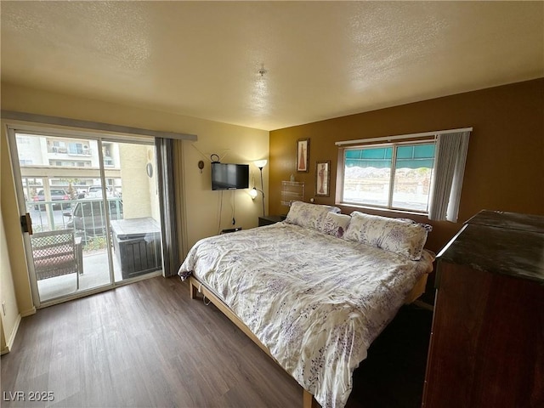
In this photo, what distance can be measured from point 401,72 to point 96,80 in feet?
8.96

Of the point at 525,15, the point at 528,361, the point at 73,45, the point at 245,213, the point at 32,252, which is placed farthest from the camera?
the point at 245,213

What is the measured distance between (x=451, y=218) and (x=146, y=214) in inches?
158

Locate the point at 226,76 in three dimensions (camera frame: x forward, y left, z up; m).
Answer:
(1.96, 0.41, 1.14)

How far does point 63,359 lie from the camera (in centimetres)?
178

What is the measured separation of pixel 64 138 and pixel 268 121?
105 inches

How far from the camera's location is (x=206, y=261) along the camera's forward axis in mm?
2309

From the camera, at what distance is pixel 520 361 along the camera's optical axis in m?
0.55

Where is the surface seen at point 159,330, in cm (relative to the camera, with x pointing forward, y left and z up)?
(214, 111, -124)

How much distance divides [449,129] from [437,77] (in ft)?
2.30

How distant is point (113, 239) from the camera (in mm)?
3105

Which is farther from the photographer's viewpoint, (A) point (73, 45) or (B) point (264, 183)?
(B) point (264, 183)

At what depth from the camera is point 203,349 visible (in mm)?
1914

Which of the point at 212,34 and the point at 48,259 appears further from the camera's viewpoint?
the point at 48,259

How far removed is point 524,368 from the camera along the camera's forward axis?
1.80 feet

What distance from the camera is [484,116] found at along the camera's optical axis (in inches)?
85.1

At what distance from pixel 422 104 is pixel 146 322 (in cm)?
387

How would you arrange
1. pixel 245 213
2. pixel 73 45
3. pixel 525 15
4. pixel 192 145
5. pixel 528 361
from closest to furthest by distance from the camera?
pixel 528 361 → pixel 525 15 → pixel 73 45 → pixel 192 145 → pixel 245 213

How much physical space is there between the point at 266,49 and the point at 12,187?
275 centimetres

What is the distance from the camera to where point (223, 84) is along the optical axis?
2.12 metres

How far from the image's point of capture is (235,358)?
1.84m

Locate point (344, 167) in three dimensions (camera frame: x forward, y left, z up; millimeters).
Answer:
(3379, -1125, 572)

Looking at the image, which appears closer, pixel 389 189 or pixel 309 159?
pixel 389 189
